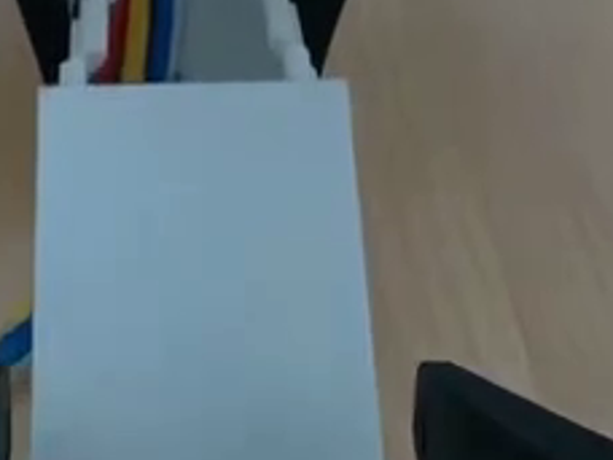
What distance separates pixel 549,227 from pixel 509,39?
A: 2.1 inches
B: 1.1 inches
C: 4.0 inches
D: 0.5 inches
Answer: A
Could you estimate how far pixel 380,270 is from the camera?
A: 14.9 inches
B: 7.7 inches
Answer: B
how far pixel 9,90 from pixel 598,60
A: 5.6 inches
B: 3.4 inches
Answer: A
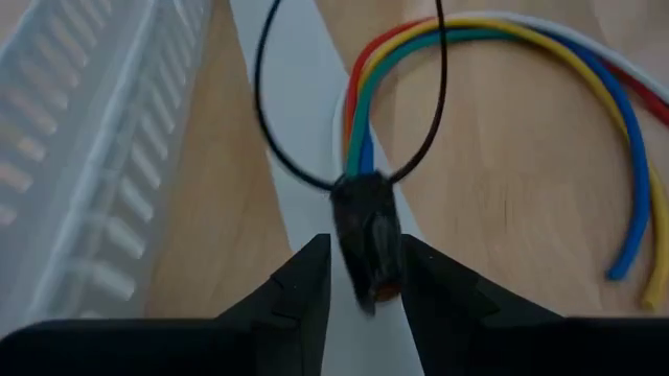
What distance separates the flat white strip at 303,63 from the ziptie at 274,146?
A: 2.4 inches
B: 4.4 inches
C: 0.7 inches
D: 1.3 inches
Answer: A
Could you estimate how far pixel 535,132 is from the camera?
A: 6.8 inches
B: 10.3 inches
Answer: A
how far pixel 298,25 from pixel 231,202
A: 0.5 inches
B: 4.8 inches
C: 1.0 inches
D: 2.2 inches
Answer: B
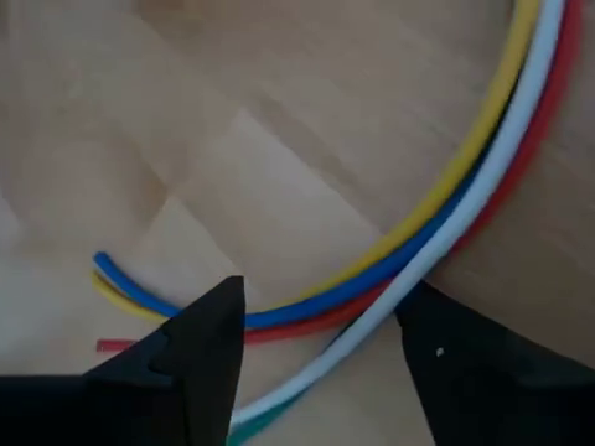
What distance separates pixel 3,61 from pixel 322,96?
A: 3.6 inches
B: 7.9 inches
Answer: B
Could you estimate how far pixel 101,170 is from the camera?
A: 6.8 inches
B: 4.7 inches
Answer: A
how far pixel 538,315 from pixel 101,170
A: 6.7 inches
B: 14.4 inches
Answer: A
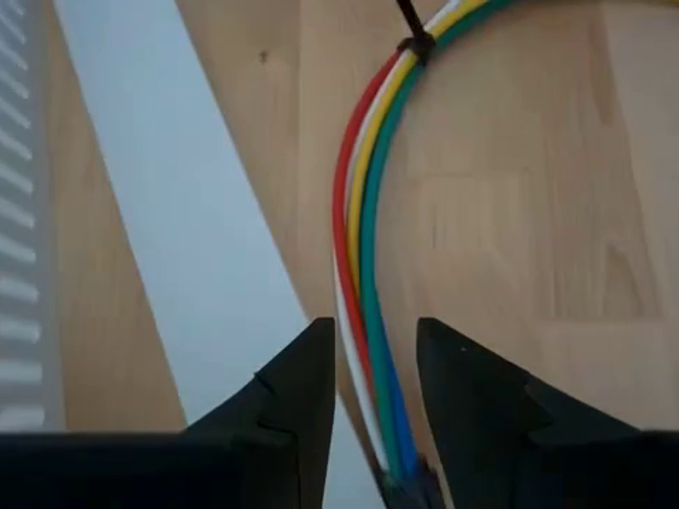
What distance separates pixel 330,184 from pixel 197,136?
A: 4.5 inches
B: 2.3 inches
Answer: B
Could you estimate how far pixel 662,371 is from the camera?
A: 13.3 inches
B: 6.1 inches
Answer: B
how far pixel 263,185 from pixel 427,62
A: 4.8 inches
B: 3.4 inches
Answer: B
